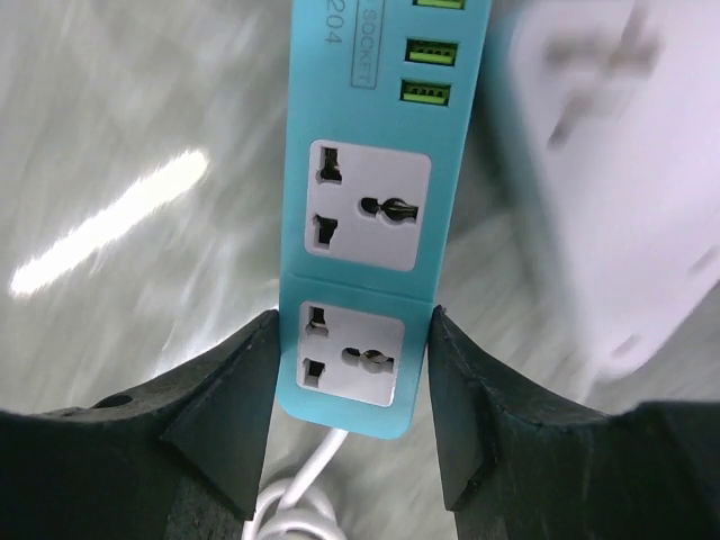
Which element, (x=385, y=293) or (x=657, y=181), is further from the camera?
(x=657, y=181)

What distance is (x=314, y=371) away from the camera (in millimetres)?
146

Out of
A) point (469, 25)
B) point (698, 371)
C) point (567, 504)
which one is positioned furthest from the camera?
point (698, 371)

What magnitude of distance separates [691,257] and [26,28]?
254 millimetres

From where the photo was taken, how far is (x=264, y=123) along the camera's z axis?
14.5cm

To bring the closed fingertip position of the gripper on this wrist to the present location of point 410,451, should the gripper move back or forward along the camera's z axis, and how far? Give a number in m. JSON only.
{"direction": "forward", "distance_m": 0.064}

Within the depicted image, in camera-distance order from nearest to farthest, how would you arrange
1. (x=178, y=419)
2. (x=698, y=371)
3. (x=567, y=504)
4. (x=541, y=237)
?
(x=567, y=504) < (x=178, y=419) < (x=541, y=237) < (x=698, y=371)

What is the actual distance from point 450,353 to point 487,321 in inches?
3.43

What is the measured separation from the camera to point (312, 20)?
107mm

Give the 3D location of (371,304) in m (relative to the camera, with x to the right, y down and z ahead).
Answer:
(0.001, 0.011, 0.131)

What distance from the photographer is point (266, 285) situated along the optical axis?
16.9 cm

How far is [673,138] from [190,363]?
0.183 metres

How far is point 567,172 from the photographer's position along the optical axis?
16.6 centimetres

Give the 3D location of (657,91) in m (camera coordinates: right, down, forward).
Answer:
(0.104, -0.063, 0.158)

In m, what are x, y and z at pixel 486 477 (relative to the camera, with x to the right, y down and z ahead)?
(0.020, 0.035, 0.073)

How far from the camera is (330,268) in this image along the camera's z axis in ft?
0.424

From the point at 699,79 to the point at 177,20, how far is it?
17.8cm

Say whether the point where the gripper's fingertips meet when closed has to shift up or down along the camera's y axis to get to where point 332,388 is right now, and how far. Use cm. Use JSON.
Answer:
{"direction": "down", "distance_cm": 2.1}

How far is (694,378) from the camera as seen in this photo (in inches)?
8.58

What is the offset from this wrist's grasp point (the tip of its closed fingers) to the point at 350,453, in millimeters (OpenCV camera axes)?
(-3, 70, 60)

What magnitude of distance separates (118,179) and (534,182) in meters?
0.147

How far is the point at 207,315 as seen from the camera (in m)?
0.171

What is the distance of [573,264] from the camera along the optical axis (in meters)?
0.182

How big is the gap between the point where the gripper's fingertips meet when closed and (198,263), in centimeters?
6.2

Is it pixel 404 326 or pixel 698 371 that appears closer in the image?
pixel 404 326

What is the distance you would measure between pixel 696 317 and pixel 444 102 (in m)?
0.174

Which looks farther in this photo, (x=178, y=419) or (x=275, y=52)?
(x=275, y=52)
